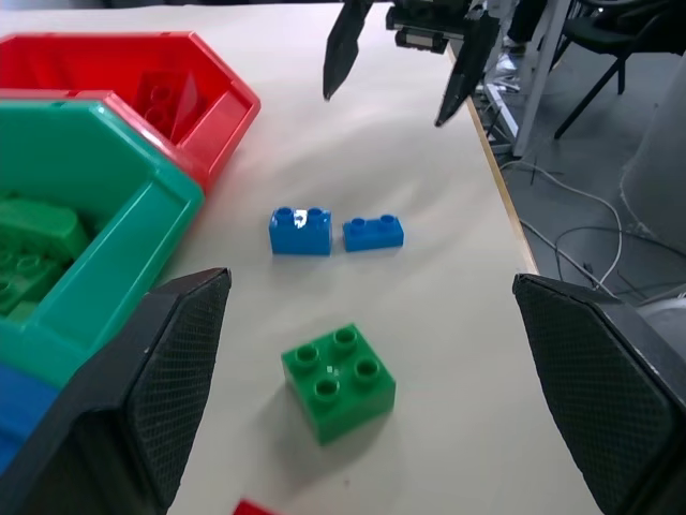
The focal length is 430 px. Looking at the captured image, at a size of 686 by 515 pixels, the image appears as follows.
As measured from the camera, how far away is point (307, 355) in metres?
0.166

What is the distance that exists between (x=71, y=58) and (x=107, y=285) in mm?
239

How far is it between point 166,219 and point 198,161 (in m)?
0.047

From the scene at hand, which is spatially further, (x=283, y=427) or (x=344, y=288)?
(x=344, y=288)

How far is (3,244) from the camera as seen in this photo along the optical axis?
0.722 feet

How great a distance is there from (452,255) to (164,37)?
0.822 ft

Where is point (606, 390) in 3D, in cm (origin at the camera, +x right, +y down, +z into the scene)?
(4.3, 2.1, 6.8)

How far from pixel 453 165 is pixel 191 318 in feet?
0.854

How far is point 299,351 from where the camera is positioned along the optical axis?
165 millimetres

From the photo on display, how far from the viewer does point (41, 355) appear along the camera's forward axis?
14.4 centimetres

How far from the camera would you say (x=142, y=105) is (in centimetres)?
30.2

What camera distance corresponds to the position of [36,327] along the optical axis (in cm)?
14.4

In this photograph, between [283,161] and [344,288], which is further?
[283,161]

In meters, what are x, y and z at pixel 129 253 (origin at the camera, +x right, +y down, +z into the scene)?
(-0.095, -0.002, 0.187)

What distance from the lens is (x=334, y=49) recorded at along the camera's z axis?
30.1cm

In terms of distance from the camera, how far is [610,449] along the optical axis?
0.218 feet

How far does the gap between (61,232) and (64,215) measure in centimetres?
1.6

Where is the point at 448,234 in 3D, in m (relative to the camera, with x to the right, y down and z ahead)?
(0.062, -0.014, 0.249)

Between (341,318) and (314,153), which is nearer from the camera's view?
(341,318)

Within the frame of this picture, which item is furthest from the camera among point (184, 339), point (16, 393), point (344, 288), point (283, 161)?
point (283, 161)

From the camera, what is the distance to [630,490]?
0.205ft

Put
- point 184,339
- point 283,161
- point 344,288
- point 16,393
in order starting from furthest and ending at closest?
point 283,161
point 344,288
point 16,393
point 184,339

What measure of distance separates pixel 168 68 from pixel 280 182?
121mm
